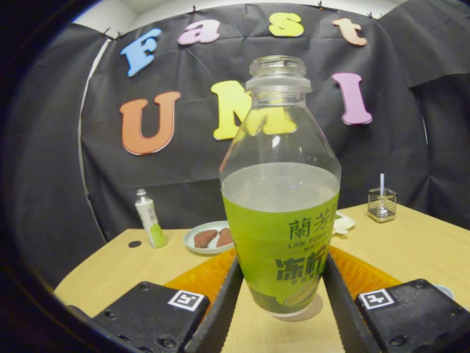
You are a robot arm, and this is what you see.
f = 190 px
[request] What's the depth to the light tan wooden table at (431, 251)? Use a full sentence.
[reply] From the viewpoint of this photo, the light tan wooden table at (431, 251) is 20.1 centimeters away.
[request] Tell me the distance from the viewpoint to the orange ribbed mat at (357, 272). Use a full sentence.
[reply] The range from the camera to the orange ribbed mat at (357, 272) is 7.8 centimeters.
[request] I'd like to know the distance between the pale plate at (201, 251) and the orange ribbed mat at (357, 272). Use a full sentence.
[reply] The orange ribbed mat at (357, 272) lies at a distance from the pale plate at (201, 251) of about 44.5 centimeters.
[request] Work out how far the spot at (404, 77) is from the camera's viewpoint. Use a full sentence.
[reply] The spot at (404, 77) is at a depth of 57.4 centimeters.
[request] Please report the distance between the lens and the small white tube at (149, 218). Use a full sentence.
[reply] In camera coordinates, the small white tube at (149, 218) has a depth of 50.3 centimeters.
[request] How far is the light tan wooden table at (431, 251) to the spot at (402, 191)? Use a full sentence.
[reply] From the light tan wooden table at (431, 251) to the spot at (402, 191) it is 60.8 centimeters.
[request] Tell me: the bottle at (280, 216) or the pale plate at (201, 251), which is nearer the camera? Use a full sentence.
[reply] Out of the bottle at (280, 216) and the pale plate at (201, 251), closest to the camera is the bottle.
